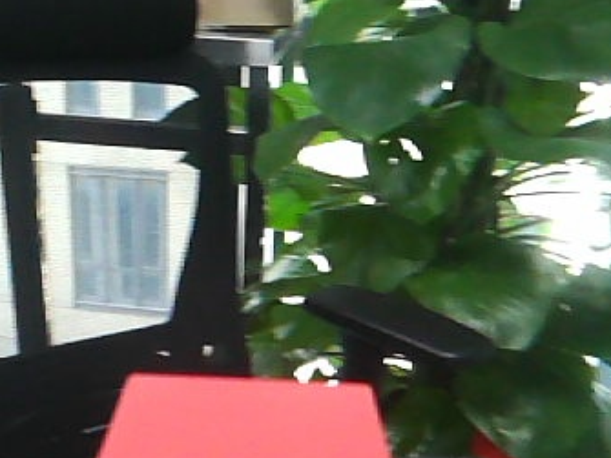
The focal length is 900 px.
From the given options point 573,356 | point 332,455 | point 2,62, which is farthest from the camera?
point 573,356

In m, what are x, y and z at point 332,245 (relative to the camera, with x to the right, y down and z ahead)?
(0.035, 0.021, 1.135)

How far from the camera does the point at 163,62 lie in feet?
3.539

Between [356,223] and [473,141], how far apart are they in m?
0.170

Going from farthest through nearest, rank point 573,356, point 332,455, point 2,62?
point 573,356
point 2,62
point 332,455

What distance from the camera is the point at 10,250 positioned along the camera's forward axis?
1021 mm

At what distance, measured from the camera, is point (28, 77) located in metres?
0.992

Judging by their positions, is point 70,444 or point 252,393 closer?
point 252,393

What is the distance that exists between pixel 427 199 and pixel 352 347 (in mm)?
211

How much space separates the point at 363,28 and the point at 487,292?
0.368 m

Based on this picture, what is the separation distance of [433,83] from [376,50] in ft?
0.295

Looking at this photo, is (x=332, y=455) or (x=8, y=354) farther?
(x=8, y=354)

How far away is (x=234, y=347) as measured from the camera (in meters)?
1.081

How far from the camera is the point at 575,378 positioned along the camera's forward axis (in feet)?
3.659

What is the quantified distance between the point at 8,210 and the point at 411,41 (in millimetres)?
500

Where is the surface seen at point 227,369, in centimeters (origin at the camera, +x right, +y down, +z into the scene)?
(-9.4, 17.1, 108.3)

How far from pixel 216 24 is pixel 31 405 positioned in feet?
2.077

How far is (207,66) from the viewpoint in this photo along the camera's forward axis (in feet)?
3.620

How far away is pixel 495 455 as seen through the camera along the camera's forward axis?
1152mm

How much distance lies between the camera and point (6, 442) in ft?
3.160

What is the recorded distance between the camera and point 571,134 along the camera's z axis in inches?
44.82

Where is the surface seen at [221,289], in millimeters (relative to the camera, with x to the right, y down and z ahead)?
(-101, 73, 1087)
